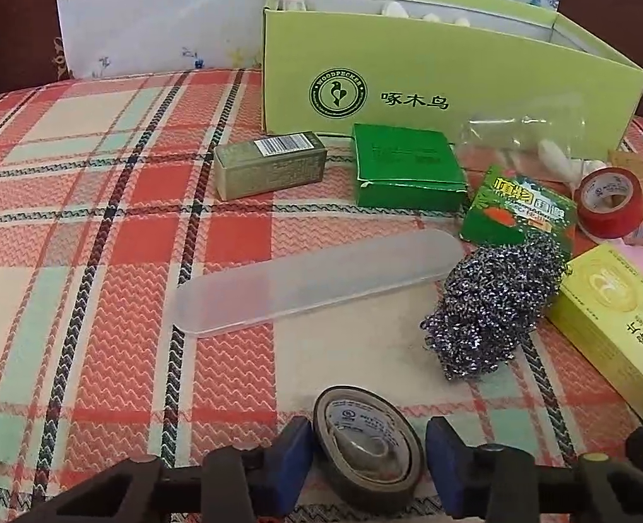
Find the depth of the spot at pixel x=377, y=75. Approximately 10.9 in
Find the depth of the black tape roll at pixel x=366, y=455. Approximately 5.2 in
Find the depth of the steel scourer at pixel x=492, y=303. Approximately 6.7 in
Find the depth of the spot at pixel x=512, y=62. Approximately 10.6 in
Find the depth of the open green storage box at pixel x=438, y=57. Approximately 10.5 in
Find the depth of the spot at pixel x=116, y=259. Approximately 8.6 in
